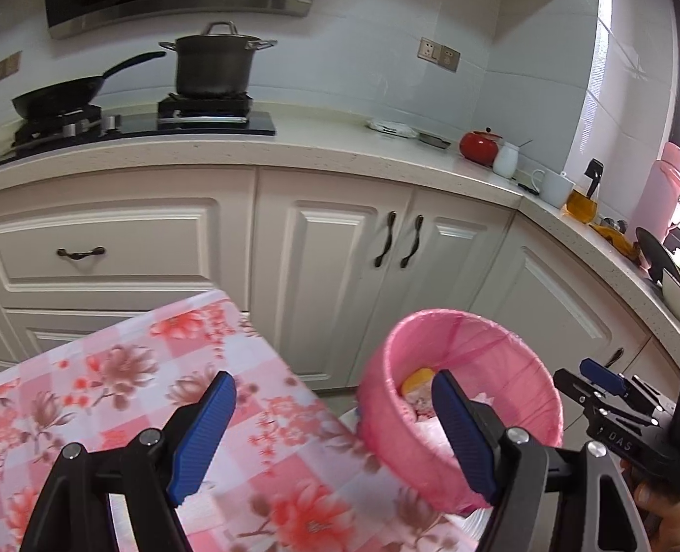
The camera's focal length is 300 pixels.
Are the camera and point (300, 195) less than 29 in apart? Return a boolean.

True

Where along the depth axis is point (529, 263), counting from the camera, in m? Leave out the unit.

0.624

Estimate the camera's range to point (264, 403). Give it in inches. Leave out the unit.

11.6

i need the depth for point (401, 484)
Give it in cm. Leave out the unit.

24.3

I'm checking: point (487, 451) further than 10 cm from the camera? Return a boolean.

False

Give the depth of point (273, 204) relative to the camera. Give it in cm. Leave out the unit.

52.3

